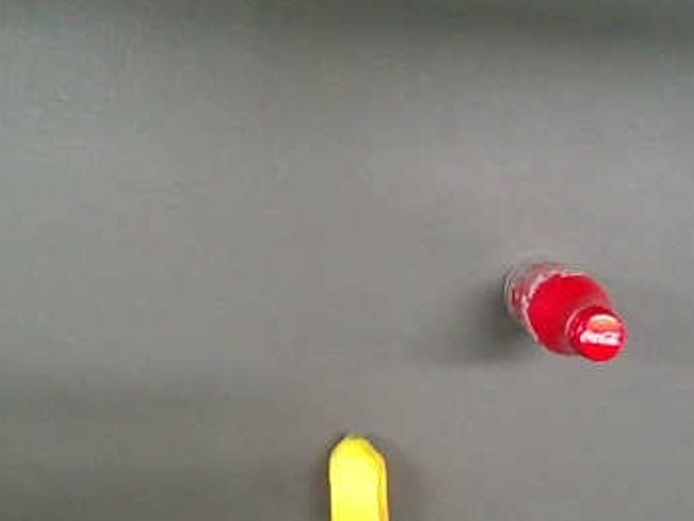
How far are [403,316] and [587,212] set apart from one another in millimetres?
157

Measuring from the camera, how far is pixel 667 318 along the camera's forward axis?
579 millimetres

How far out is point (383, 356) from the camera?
595 millimetres

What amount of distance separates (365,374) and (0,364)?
0.268m

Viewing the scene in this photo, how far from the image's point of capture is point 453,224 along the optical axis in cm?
58.4

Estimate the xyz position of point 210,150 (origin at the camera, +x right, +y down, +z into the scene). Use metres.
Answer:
(-0.096, -0.077, 0.590)

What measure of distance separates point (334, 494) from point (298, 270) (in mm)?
166

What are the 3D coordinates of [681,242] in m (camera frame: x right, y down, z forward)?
(0.250, -0.014, 0.574)

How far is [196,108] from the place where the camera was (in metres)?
0.588

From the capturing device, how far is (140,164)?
0.594m

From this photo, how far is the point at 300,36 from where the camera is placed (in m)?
0.579

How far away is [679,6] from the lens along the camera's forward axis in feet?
1.849

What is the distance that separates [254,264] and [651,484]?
352 mm

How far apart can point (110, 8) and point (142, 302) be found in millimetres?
203

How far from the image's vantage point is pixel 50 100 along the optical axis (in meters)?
0.595

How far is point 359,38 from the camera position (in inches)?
22.72

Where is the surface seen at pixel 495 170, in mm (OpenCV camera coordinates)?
(109, -66, 580)

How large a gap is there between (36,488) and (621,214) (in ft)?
1.602
